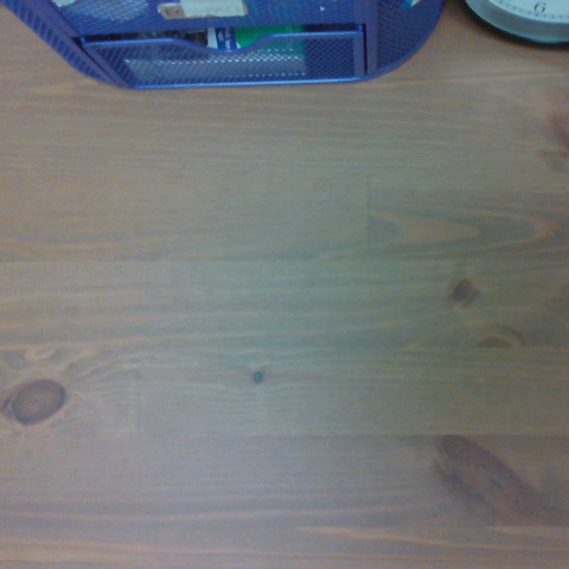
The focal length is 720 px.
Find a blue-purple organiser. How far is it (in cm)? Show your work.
Pixel: (136, 44)
Edge pixels: (49, 44), (422, 44)
Span in the image = 422 - 49 = 373 px
True span ≈ 21.1 cm
Distance = focal length × true span / span in the image = 720 × 21.1 / 373 = 40.7 cm
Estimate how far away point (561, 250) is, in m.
0.417
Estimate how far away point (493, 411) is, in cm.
40.7
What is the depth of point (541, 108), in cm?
42.6
